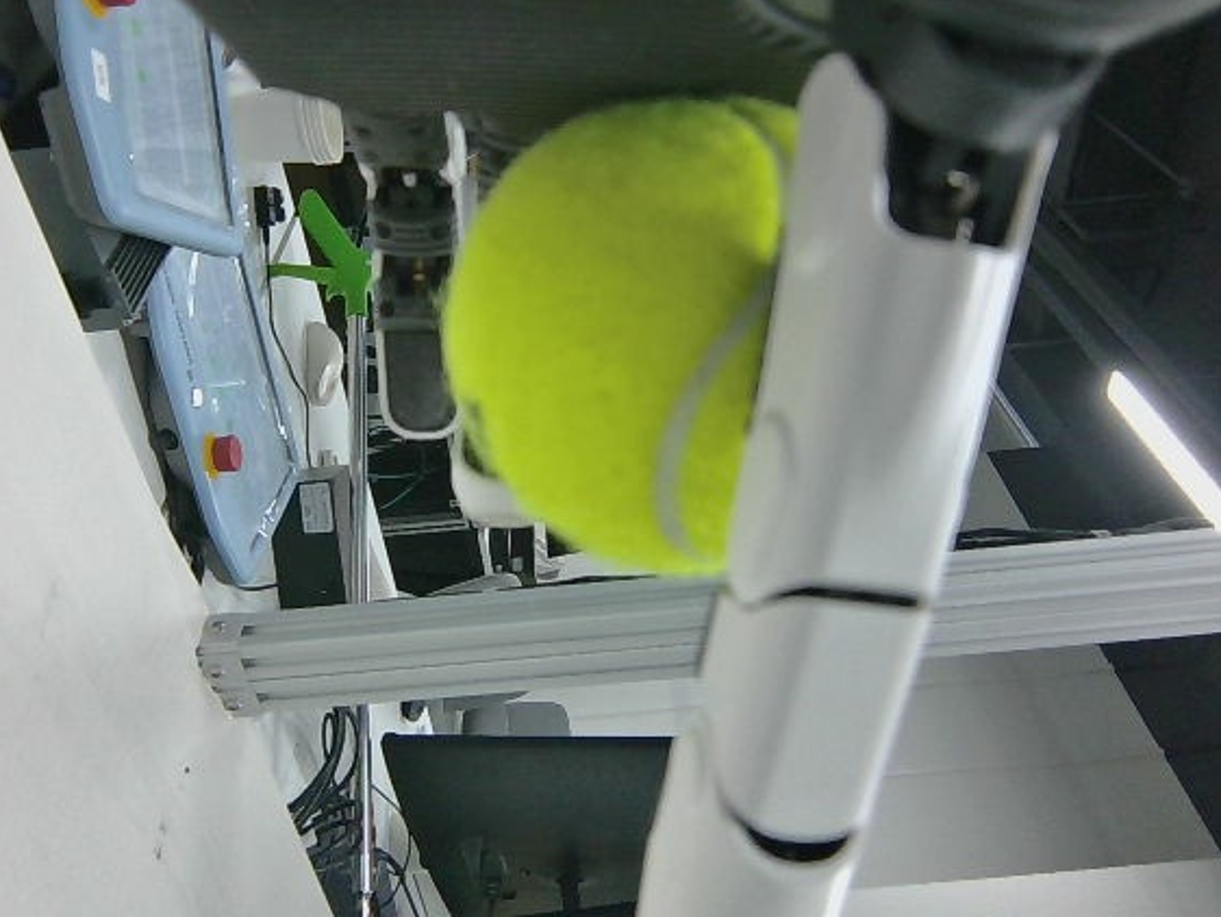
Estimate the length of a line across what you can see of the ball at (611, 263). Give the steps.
Physical span ≈ 4.8 cm
Opposite edges: (570, 541), (636, 103)
Span in the image = √((636 - 570)² + (541 - 103)²) = 443 px
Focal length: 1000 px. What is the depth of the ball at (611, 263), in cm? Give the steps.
Depth = focal length × physical span / span in the image = 1000 × 4.8 / 443 = 10.8 cm
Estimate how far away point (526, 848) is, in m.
1.065
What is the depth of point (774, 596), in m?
0.085
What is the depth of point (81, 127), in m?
0.509
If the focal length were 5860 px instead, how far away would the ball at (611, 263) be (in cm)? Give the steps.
Depth = focal length × physical span / span in the image = 5860 × 4.8 / 443 = 63.5 cm
